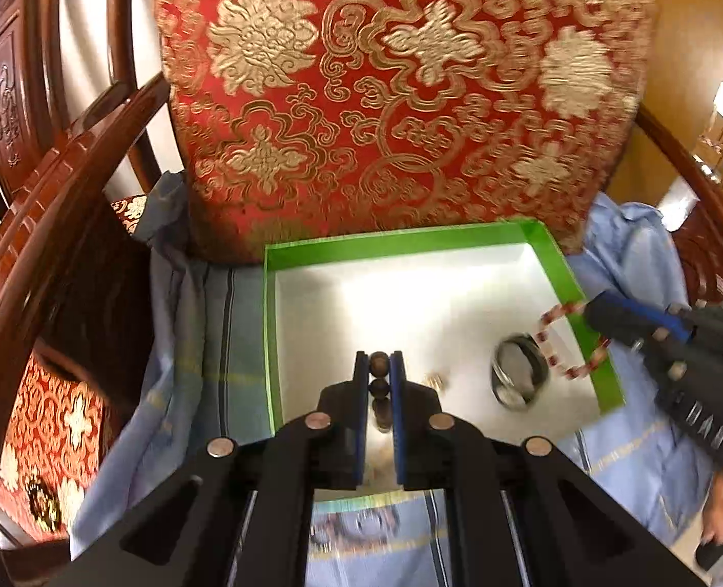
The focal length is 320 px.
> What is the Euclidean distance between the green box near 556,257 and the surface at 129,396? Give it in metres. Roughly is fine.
Around 0.40 metres.
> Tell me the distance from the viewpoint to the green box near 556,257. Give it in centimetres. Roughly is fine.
The depth is 27 centimetres.
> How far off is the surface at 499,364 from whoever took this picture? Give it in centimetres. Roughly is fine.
Somewhere near 26 centimetres.
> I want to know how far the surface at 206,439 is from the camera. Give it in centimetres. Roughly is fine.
Estimated at 23 centimetres.
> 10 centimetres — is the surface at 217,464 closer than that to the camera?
yes
